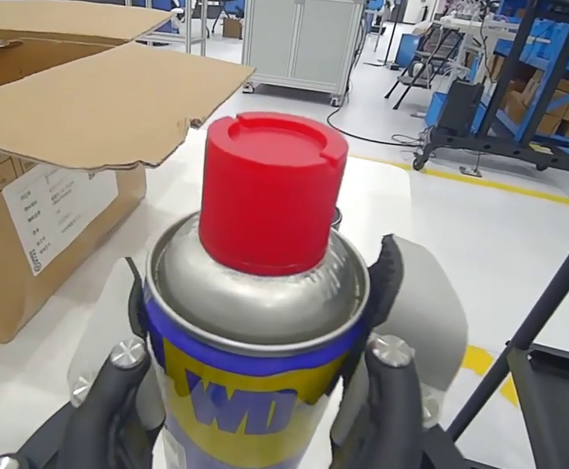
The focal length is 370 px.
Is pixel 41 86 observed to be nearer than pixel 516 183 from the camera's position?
Yes

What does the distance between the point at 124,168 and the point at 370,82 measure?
4575 millimetres

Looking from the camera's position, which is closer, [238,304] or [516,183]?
[238,304]

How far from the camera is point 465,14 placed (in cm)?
268.2

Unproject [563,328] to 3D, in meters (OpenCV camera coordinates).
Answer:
(0.977, 0.331, 1.329)

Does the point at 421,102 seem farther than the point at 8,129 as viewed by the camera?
Yes

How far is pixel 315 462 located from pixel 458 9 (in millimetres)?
3402

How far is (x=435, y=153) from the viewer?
2651mm

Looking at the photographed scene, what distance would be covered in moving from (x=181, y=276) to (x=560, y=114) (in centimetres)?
329.3

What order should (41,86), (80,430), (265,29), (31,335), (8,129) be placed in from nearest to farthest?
(80,430) → (8,129) → (41,86) → (31,335) → (265,29)

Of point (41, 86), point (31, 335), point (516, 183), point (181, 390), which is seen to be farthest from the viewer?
point (516, 183)

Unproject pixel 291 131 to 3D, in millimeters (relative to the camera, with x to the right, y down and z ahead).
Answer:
(1, -24, 89)

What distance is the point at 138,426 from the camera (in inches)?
3.00

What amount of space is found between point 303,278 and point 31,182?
0.229 m

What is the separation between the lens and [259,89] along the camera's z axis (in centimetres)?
371.8

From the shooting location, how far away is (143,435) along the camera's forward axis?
0.256 feet

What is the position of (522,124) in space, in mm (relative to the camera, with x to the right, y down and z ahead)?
(1544, -715, 2559)

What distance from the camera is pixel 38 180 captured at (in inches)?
9.30

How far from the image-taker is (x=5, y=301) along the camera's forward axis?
227mm

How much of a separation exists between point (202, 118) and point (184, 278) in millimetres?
144

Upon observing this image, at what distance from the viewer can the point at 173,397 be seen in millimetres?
99

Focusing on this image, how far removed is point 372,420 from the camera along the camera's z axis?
0.237ft
